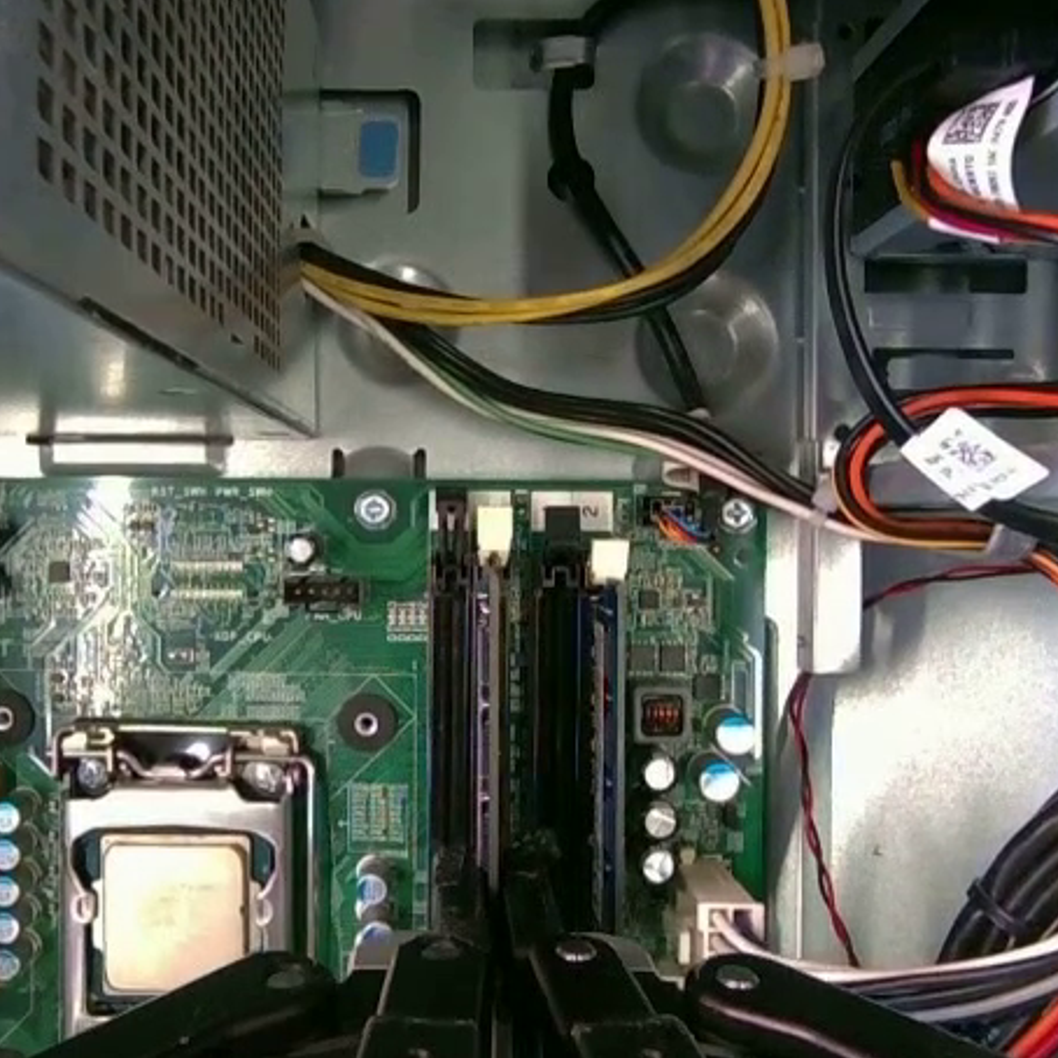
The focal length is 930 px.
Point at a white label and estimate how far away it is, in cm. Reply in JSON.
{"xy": [961, 455], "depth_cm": 11.5}
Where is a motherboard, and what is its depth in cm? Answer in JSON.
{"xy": [50, 746], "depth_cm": 18.9}
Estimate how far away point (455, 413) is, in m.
0.195
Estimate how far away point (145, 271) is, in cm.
9.0
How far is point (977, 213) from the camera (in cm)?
12.9
